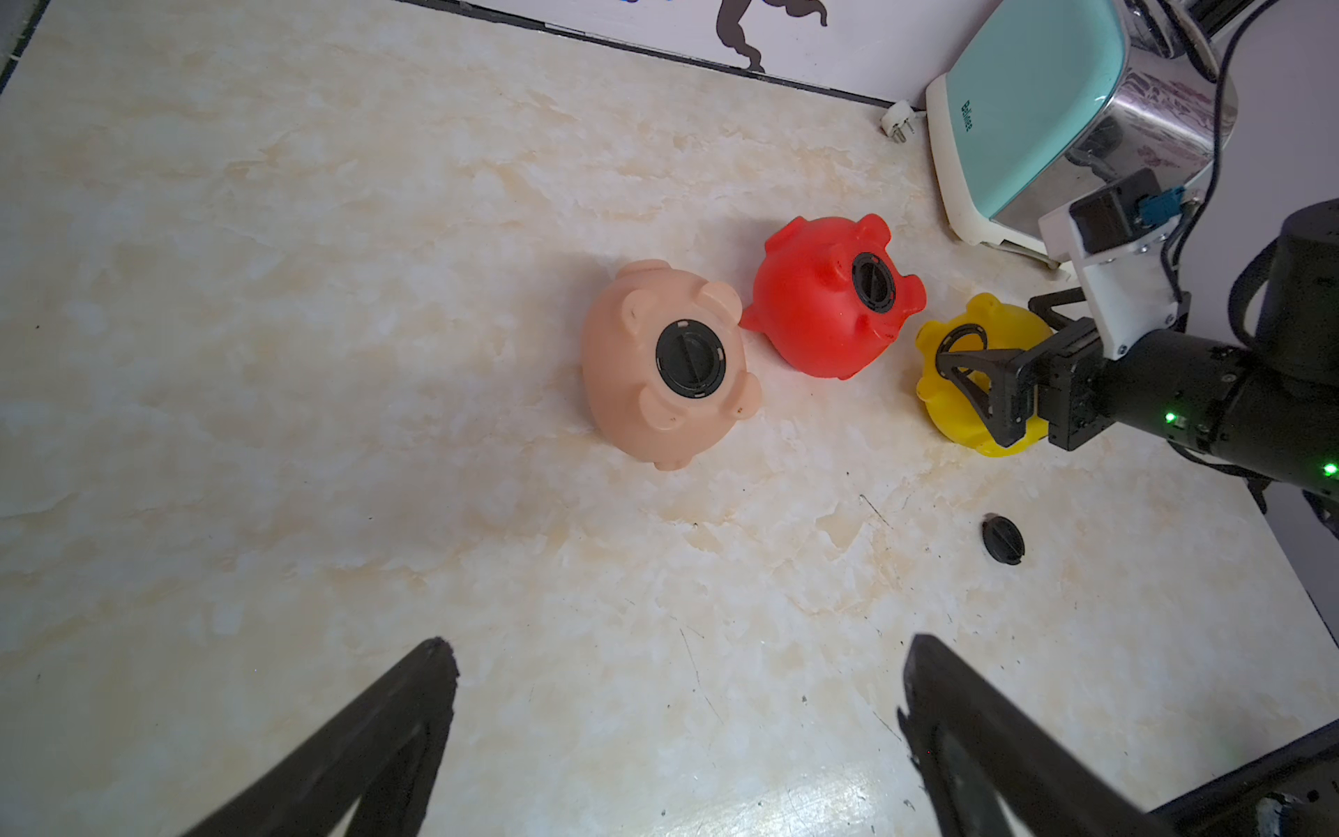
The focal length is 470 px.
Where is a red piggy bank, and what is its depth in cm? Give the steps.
Position in the image: (834, 300)
Endpoints: (772, 235), (889, 345)
Apparent span = √((889 - 772)² + (345 - 235)²) = 161 px
True span ≈ 11.5 cm
Depth = focal length · true span / apparent span = 470 · 11.5 / 161 = 33.6 cm
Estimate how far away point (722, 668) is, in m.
0.300
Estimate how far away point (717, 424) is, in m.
0.271
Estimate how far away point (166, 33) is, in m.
0.350
